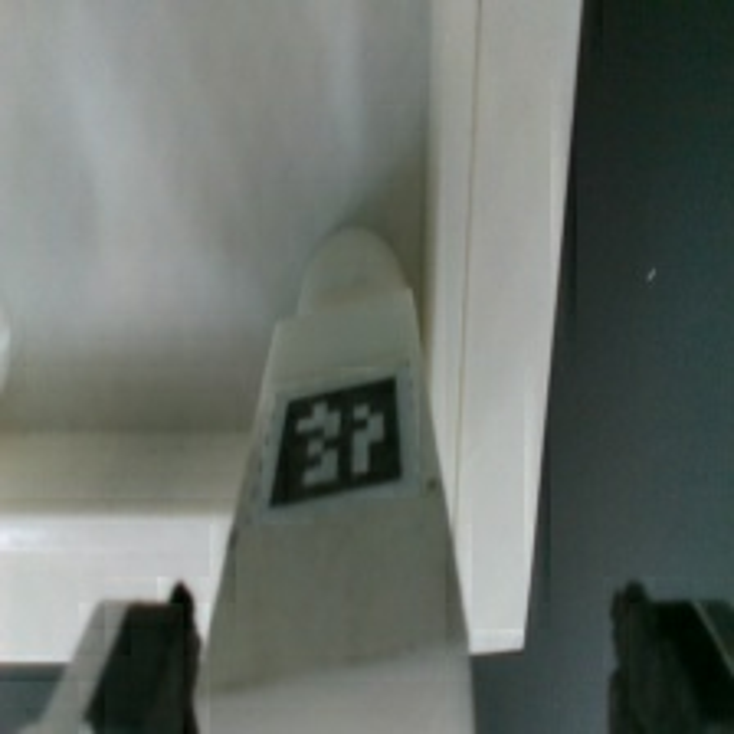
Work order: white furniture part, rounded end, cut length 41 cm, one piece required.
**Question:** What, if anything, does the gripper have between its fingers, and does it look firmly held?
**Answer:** A pale, rounded-ended piece is between the fingers, but a gap on its right side suggests it is not firmly held.

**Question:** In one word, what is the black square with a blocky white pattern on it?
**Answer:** Marker

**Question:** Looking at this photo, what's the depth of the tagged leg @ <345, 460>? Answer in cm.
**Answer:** ~8.5 cm

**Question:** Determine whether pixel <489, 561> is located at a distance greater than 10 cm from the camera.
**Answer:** yes

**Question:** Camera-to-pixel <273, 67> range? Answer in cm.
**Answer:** ~13.4 cm

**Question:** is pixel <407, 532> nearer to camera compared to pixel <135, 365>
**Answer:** yes

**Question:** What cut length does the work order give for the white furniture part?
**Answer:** 41 cm

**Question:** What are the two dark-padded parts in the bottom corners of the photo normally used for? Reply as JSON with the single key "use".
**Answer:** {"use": "grasping objects"}

